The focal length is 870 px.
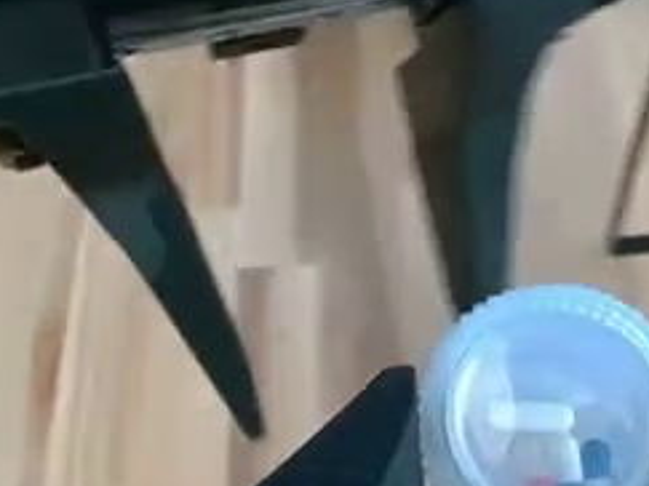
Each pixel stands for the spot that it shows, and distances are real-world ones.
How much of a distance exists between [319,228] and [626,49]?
8.67 inches

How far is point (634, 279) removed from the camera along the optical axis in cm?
43.8

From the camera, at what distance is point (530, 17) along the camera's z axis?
18.6cm

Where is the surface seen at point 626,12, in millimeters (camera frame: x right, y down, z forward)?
(191, -147, 528)

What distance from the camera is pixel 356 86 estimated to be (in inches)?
20.79

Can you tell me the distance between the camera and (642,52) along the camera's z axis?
0.510m

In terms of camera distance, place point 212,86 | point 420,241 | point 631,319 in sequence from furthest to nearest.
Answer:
point 212,86 → point 420,241 → point 631,319

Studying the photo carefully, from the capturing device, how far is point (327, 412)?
16.90 inches

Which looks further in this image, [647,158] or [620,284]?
[647,158]

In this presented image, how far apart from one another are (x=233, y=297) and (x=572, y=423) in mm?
377

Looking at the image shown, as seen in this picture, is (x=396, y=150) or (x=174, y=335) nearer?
(x=174, y=335)

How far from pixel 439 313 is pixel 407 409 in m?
0.360

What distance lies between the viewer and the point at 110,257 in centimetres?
49.1

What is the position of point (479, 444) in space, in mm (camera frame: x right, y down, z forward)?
(18, 24, 99)

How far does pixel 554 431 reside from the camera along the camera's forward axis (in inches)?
3.88

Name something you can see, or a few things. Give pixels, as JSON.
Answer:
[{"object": "clear bottle", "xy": [551, 433]}]

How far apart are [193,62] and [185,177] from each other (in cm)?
8.5

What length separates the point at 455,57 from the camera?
0.194 meters
